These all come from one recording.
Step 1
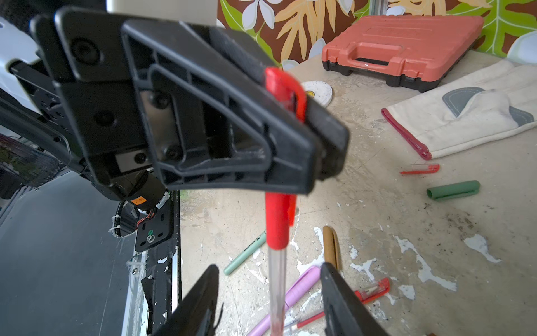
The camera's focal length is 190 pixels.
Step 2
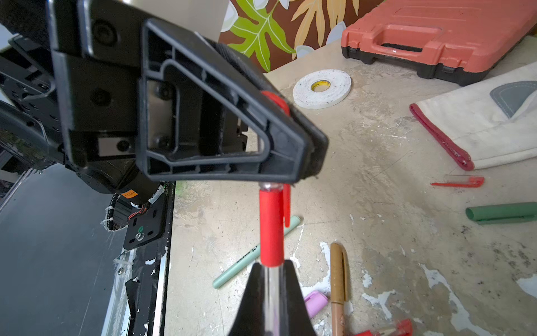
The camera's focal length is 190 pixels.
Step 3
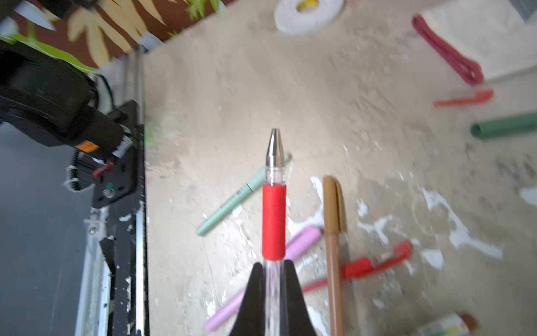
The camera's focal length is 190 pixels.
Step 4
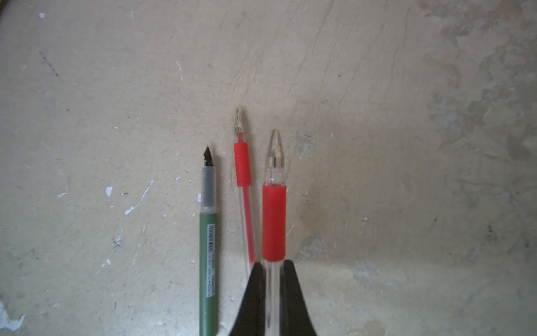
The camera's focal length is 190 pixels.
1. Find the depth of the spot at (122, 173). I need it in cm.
I'd say 14.5 centimetres.
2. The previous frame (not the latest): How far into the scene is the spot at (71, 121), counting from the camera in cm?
I'd estimate 24.3 centimetres.
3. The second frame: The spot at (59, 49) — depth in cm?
Depth: 6.9 centimetres.
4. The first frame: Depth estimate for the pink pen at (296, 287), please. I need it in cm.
Its depth is about 23.6 centimetres.
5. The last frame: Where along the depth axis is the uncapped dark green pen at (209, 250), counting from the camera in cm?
Roughly 12.5 centimetres.
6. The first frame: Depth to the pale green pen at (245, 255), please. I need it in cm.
Maybe 28.2 centimetres.
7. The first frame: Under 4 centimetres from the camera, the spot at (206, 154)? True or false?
false
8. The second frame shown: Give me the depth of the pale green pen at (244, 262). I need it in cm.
Close to 24.5 centimetres.
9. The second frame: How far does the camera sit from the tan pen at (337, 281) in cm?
19.9 centimetres.
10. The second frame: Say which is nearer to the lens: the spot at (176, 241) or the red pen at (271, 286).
The red pen at (271, 286) is closer.
